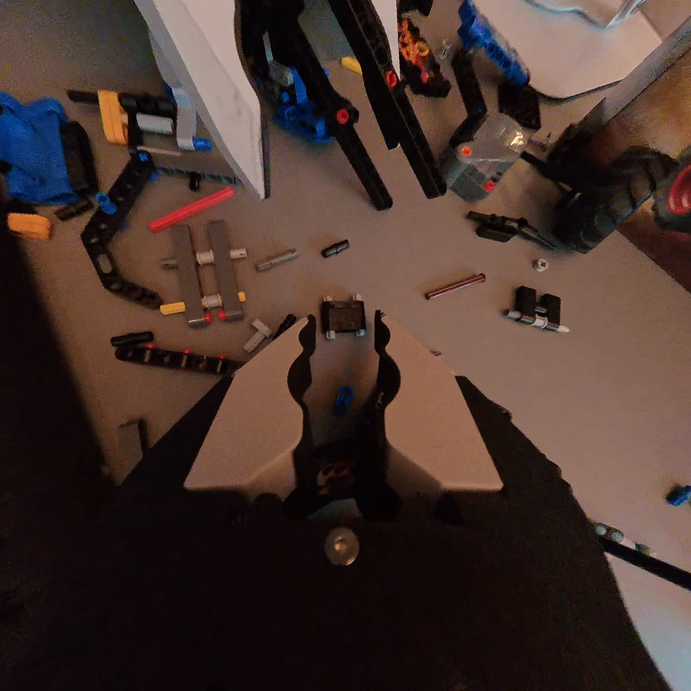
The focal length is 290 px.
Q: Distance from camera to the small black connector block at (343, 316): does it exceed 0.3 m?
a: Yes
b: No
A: b: No
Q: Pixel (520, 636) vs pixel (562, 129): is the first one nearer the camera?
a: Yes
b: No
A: a: Yes
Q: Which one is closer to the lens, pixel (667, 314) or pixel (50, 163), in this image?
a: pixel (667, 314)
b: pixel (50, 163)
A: b: pixel (50, 163)
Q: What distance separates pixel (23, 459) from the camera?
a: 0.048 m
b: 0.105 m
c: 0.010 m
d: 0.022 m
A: b: 0.105 m
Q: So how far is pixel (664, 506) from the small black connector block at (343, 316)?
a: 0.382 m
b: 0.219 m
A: b: 0.219 m
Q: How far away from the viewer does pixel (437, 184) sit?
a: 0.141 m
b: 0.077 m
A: a: 0.141 m
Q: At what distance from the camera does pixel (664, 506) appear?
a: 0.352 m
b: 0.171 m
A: b: 0.171 m
